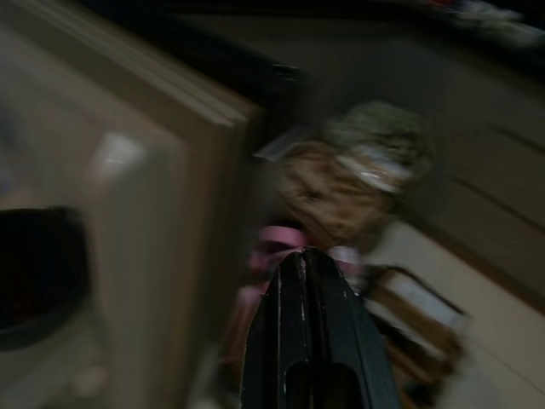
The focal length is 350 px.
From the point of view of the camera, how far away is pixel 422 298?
78.4 cm

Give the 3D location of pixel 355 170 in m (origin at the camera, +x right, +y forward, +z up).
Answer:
(0.218, 0.901, 0.077)

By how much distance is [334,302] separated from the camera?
7.9 cm

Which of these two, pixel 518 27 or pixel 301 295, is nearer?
pixel 301 295

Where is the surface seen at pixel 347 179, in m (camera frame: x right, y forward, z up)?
(0.194, 0.882, 0.054)

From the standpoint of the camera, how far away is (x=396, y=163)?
0.966 metres

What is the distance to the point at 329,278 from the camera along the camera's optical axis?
0.086m

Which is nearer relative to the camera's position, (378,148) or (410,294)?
(410,294)

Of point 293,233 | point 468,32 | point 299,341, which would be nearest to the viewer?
point 299,341

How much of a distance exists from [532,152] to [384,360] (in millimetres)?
1194

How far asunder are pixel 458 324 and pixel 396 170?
40.8 cm

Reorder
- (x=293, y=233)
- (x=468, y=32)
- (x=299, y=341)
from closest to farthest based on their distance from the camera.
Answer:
(x=299, y=341) → (x=293, y=233) → (x=468, y=32)

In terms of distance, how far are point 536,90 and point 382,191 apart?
19.95 inches

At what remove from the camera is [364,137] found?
3.263 ft

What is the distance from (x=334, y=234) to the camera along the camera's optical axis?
31.26 inches

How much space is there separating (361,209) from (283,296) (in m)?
0.796

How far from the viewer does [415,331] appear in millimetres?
746

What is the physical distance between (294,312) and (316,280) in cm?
1.1

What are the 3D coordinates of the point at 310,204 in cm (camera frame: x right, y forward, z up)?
(9.1, 82.0, -0.9)

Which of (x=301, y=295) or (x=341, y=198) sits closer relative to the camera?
(x=301, y=295)

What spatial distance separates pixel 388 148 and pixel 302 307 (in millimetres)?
981

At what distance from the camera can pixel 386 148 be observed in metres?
0.983

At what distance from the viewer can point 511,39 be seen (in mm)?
927
